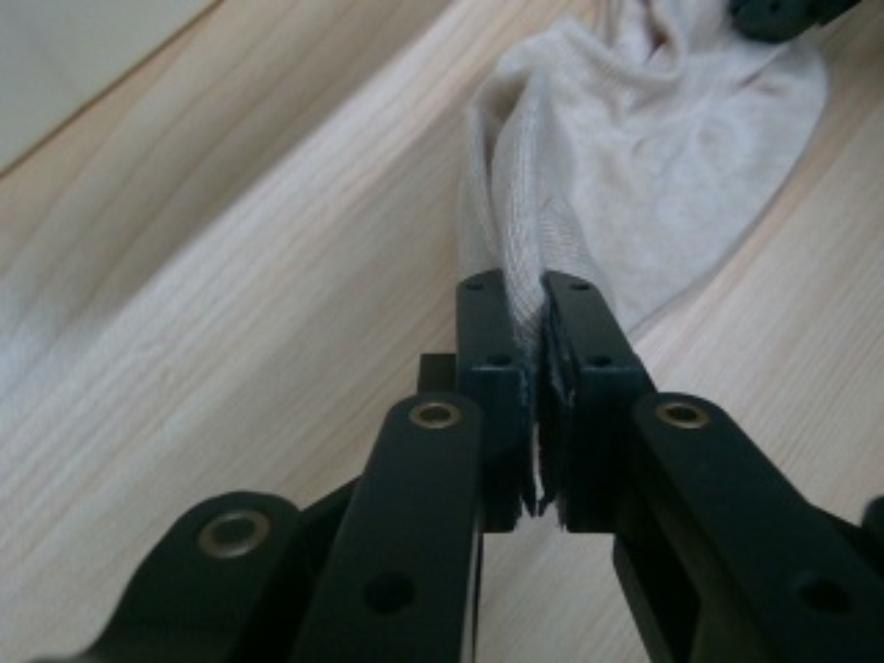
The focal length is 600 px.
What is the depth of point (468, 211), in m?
0.16
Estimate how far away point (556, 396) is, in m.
0.08
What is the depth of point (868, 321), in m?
0.19
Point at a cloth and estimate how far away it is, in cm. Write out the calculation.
Position in the image: (642, 117)
Edges: (496, 66), (732, 248)
Span in pixels = sqrt((732 - 496)^2 + (248 - 66)^2) = 298 px
Real span ≈ 8.9 cm
Distance = focal length * real span / span in pixels = 600 * 8.9 / 298 = 17.9 cm
